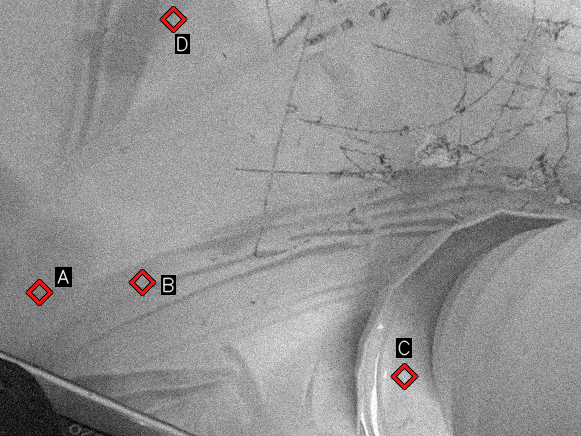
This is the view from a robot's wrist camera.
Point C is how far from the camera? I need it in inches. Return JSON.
{"estimate_in": 8.1}

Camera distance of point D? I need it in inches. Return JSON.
{"estimate_in": 7.3}

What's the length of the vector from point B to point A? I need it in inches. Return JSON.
{"estimate_in": 1.2}

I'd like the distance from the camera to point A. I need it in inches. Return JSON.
{"estimate_in": 7.6}

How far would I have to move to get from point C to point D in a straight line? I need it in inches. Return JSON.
{"estimate_in": 6.2}

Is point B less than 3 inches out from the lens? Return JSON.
{"estimate": false}

